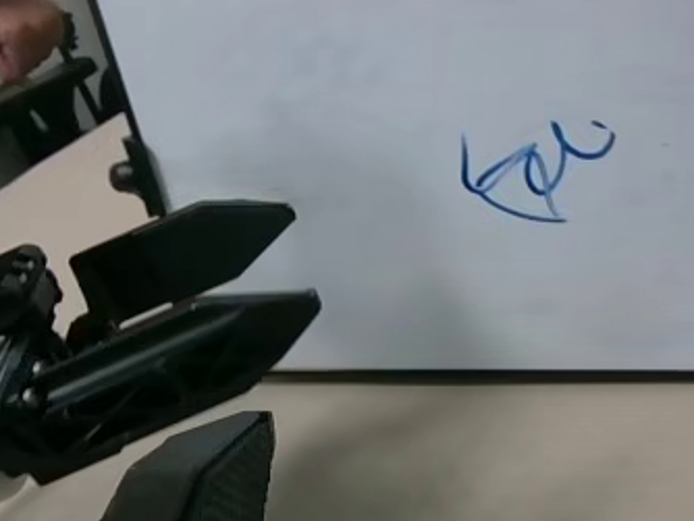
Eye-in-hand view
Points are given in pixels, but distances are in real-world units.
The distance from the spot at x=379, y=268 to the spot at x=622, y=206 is 10 centimetres.
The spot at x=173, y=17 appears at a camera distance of 32 centimetres.
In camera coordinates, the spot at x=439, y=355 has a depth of 34 centimetres.
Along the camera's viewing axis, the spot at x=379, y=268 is 33 centimetres out.
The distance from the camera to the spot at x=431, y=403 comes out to 33 centimetres.
